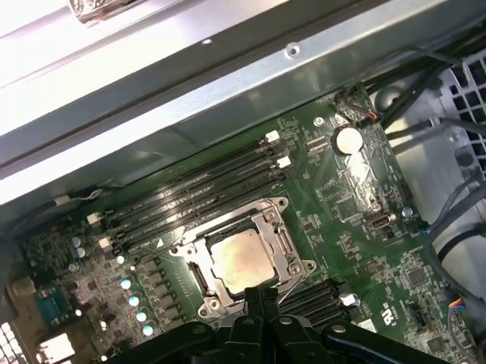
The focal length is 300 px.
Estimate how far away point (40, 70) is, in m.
0.261
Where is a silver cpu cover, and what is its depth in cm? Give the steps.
Position in the image: (241, 249)
Edge pixels: (194, 280), (291, 238)
Size in pixels = √((291 - 194)² + (280 - 238)²) = 106 px
Real size ≈ 8.4 cm
Depth = focal length · real size / size in pixels = 300 · 8.4 / 106 = 23.8 cm
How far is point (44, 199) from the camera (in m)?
0.178
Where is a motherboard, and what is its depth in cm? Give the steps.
Position in the image: (298, 206)
Edge pixels: (31, 230), (423, 230)
Size in pixels = 423 - 31 = 392 px
Real size ≈ 30.8 cm
Depth = focal length · real size / size in pixels = 300 · 30.8 / 392 = 23.6 cm
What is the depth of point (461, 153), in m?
0.247
